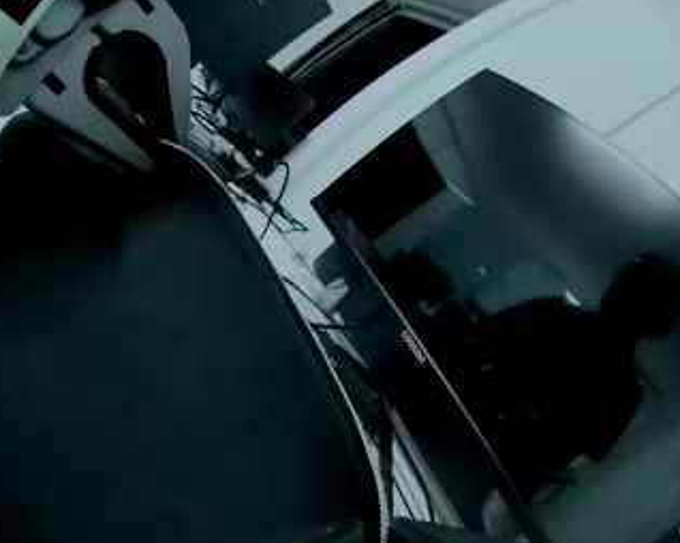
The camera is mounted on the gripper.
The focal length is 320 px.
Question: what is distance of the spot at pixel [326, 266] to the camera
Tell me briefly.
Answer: Maybe 602 mm.

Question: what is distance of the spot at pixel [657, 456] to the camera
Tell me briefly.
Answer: Maybe 175 mm.

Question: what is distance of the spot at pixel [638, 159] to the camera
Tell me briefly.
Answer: Maybe 507 mm.

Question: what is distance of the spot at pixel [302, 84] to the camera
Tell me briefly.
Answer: Maybe 1541 mm.

